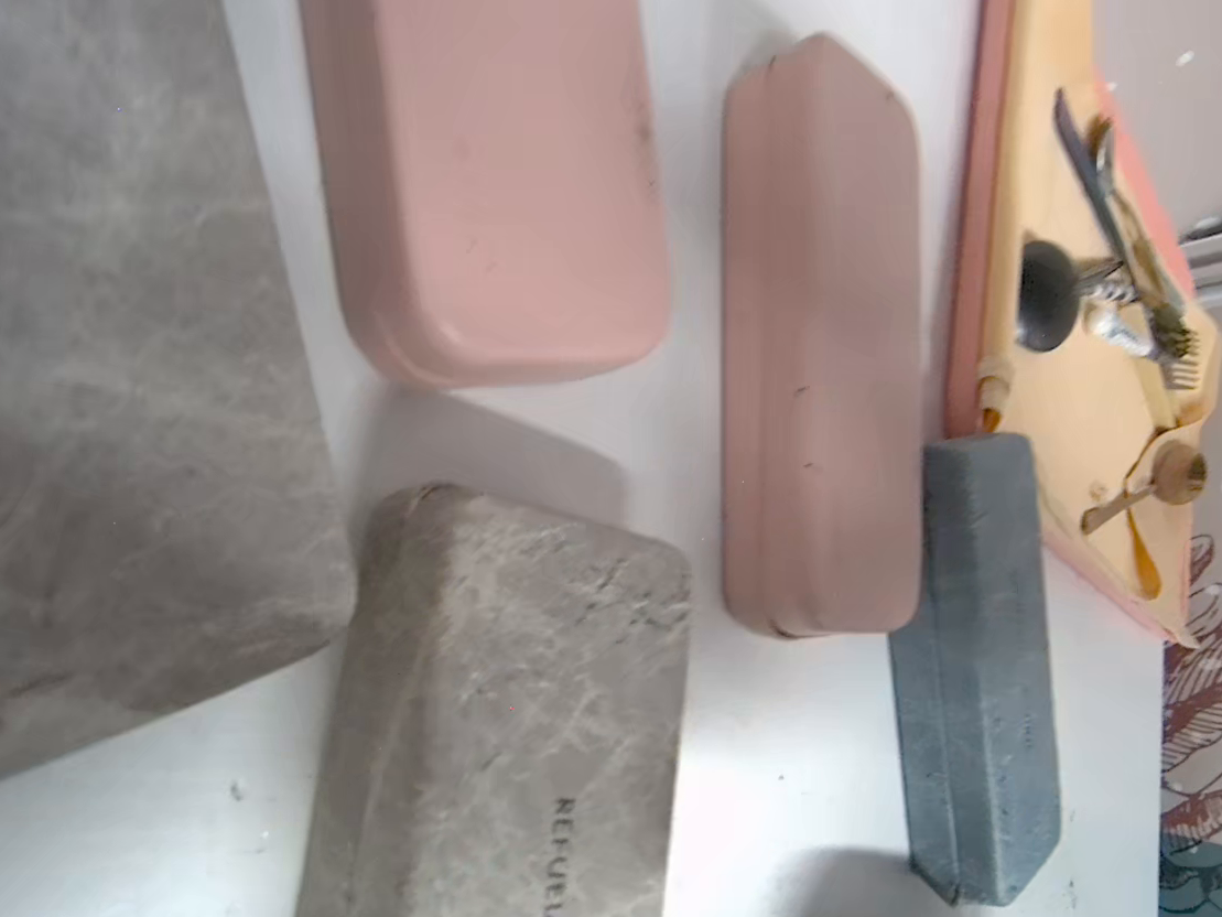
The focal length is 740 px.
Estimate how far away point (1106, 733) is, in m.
0.459
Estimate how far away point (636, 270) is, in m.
0.160
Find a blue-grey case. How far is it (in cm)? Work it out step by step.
Pixel: (975, 668)
Opposite edges: (953, 441), (988, 904)
Size in pixels = √((988 - 953)² + (904 - 441)²) = 464 px
Real size ≈ 15.8 cm
Depth = focal length × real size / size in pixels = 740 × 15.8 / 464 = 25.2 cm
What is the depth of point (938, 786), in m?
0.279
